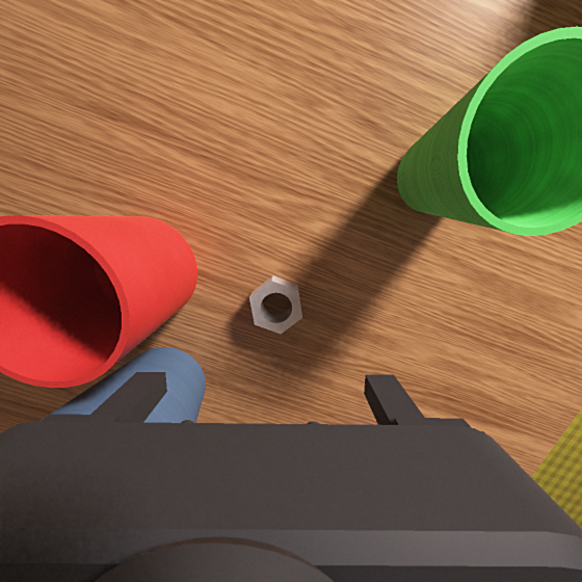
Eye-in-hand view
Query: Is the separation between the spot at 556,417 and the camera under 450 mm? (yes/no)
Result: Yes
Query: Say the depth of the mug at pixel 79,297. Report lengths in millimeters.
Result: 167 mm
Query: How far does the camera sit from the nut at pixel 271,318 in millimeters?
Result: 188 mm
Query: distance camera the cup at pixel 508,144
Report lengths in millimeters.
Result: 142 mm
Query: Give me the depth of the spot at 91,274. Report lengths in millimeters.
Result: 182 mm
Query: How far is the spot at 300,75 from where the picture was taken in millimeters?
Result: 161 mm
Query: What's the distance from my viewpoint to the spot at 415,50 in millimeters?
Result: 158 mm
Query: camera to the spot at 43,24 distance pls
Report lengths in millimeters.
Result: 153 mm
